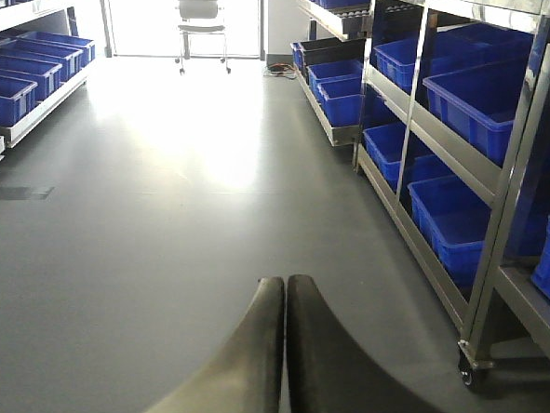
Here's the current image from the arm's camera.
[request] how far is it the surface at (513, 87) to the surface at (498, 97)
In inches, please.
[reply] ~2.2 in
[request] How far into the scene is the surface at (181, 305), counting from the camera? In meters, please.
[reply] ~1.551 m
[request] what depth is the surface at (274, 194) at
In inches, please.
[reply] ~90.7 in
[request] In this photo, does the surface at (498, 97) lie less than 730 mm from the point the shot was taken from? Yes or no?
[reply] No
